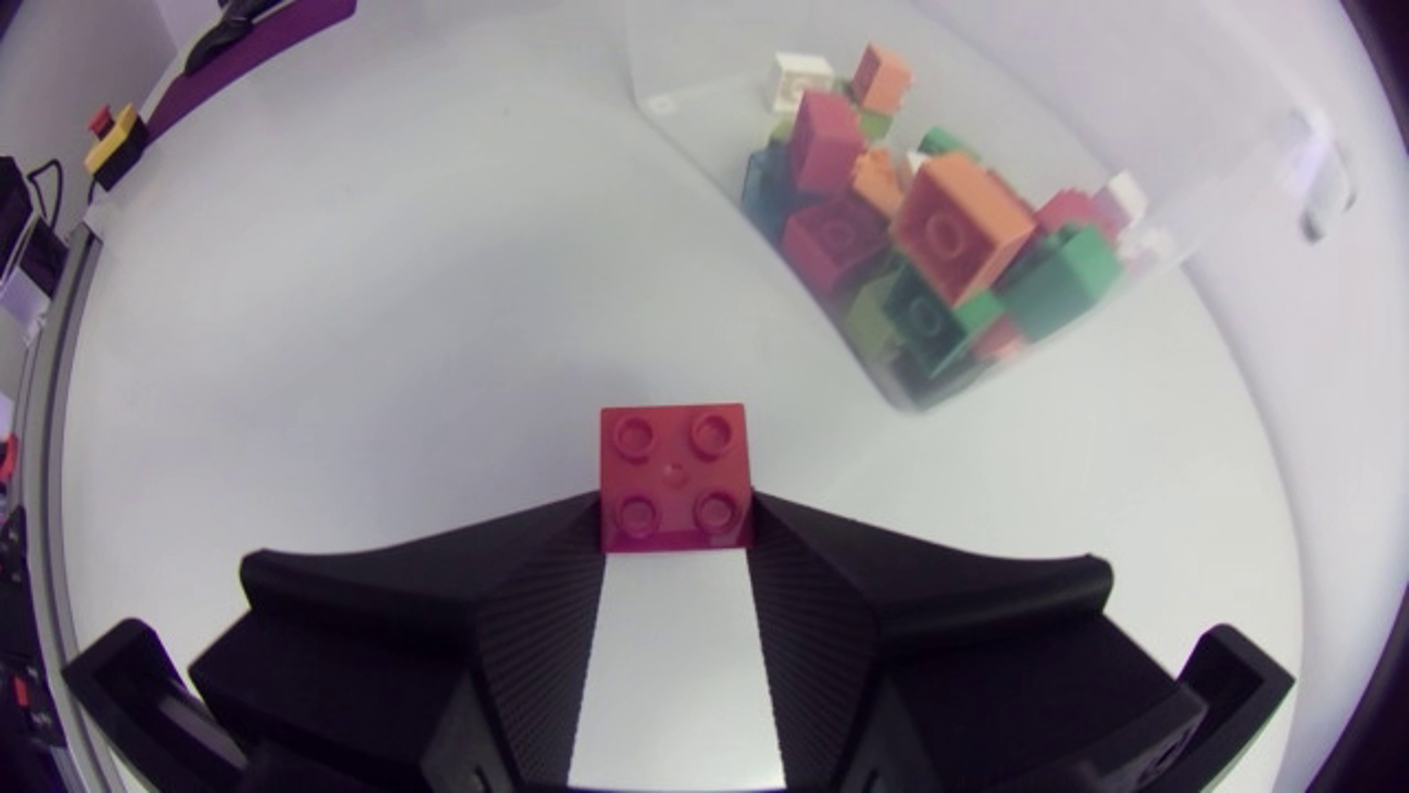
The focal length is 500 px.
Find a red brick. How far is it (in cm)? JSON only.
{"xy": [679, 479], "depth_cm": 9.9}
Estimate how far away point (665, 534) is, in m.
0.095
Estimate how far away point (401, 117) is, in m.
0.251
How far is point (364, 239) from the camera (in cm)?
20.6
